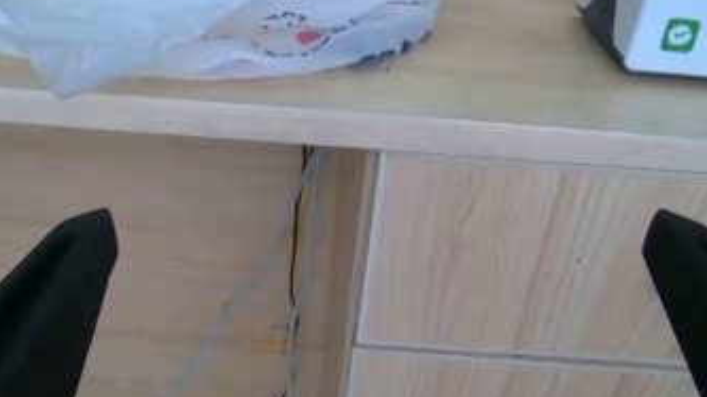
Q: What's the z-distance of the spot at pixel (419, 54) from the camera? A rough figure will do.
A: 39 cm.
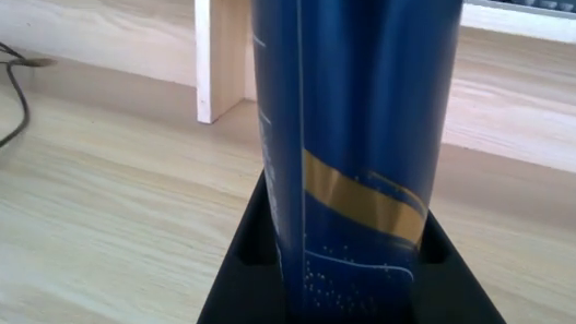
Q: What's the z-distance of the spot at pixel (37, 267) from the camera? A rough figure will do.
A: 23 cm.
